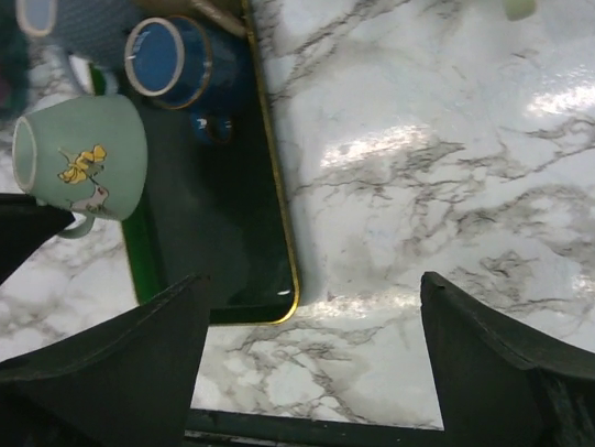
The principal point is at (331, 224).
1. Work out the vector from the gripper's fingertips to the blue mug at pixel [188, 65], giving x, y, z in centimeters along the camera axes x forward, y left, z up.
(13.1, 8.7, 12.4)
